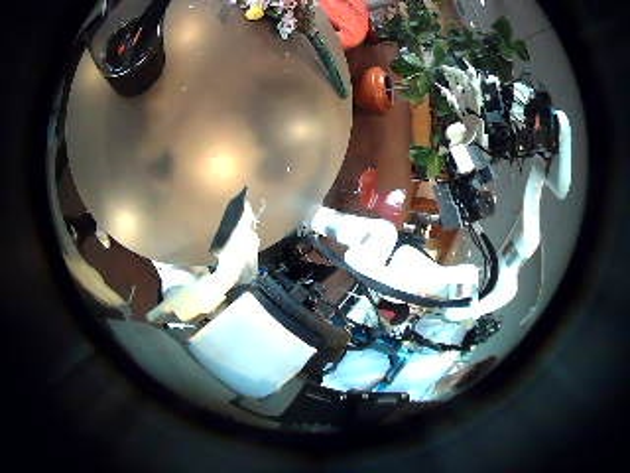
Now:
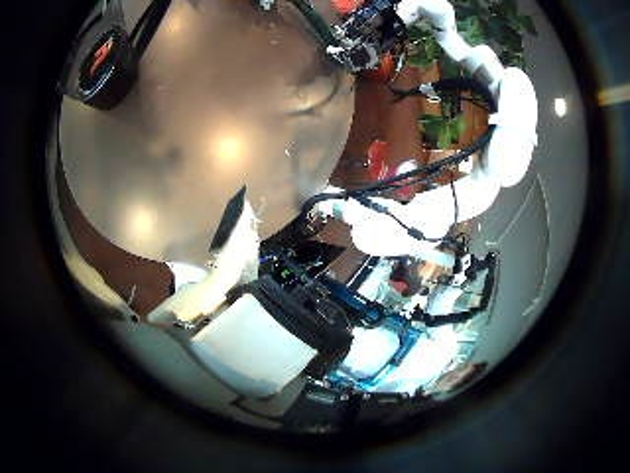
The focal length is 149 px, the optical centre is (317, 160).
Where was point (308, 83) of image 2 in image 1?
[311, 109]
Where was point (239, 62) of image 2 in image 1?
[255, 81]
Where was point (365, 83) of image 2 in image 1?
[360, 115]
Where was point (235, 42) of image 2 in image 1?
[253, 63]
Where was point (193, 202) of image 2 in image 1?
[194, 203]
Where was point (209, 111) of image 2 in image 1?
[223, 121]
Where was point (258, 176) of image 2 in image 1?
[257, 185]
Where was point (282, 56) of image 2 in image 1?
[292, 82]
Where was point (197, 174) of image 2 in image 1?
[203, 177]
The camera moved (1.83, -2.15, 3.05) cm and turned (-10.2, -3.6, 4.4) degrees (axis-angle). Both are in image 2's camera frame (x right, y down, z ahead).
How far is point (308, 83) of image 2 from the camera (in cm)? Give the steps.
In image 1: (311, 109)
Lens distortion: small
Without the rotation = (311, 109) rotated by (10.2, 3.6, -4.4) degrees = (315, 78)
Shift in x = 315 − 308 = 7 px, too small to triangulate
Estimated depth ≈ 37.2 cm
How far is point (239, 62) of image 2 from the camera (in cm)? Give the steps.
In image 1: (255, 81)
Lens distortion: too large to triangulate
Estimated depth ≈ 24.4 cm
